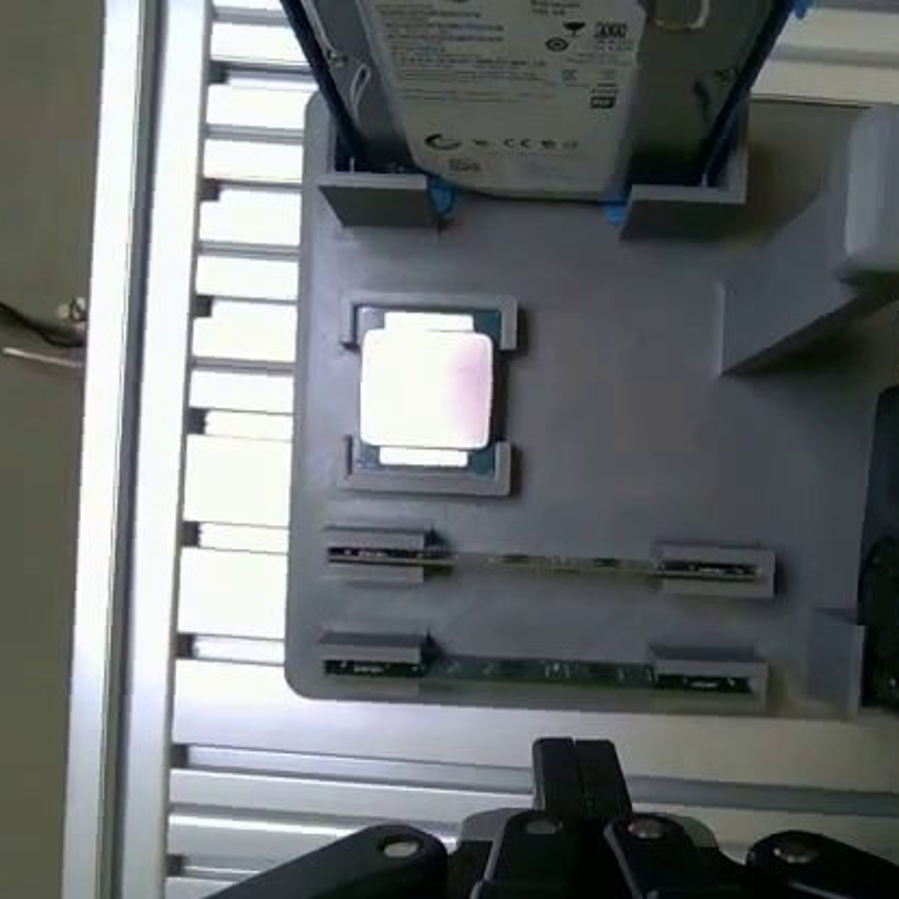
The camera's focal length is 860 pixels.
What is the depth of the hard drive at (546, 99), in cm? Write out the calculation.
Actual size ≈ 10.8 cm
Edge pixels: (326, 99), (745, 99)
Size in the image = 745 - 326 = 419 px
Depth = focal length × actual size / size in the image = 860 × 10.8 / 419 = 22.2 cm
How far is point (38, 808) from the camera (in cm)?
115.6
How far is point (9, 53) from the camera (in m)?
1.133
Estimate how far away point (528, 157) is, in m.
0.250
